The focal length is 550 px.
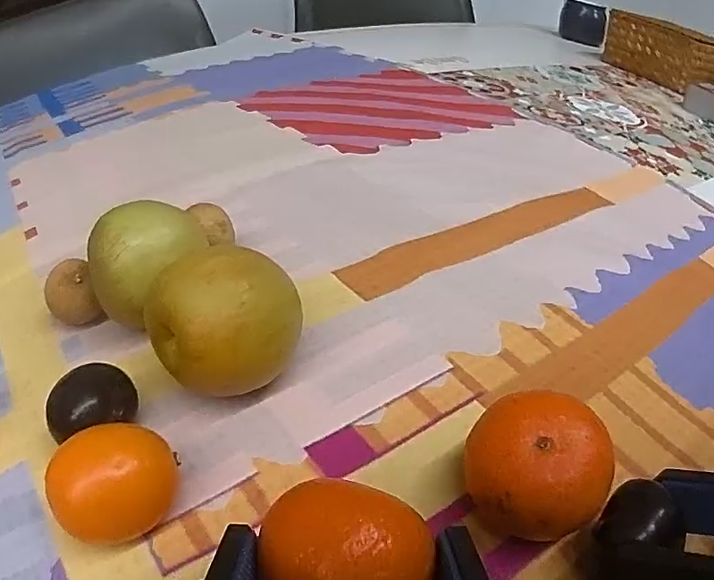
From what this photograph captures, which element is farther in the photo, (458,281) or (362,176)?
(362,176)

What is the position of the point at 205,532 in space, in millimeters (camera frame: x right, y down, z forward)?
(-41, 64, 134)

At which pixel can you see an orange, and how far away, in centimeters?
[348,560], 9.5 centimeters

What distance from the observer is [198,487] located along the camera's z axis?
146 millimetres

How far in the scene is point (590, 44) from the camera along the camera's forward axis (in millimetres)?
894

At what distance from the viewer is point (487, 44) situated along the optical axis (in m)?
0.736

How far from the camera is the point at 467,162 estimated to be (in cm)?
34.0

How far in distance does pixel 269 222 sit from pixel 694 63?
726 millimetres

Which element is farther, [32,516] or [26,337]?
[26,337]

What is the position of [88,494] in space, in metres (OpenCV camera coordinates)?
(-0.067, 0.048, 0.117)

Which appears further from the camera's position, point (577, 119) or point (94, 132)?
point (577, 119)

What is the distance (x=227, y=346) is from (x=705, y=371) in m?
0.188

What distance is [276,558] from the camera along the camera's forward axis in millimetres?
98

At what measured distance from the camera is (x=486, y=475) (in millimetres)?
128

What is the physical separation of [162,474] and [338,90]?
0.404m

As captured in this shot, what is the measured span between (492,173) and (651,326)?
14.7cm

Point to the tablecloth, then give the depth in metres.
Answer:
(532,223), 0.280 metres

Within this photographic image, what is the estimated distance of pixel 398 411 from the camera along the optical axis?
173mm

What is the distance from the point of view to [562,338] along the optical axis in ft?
0.676
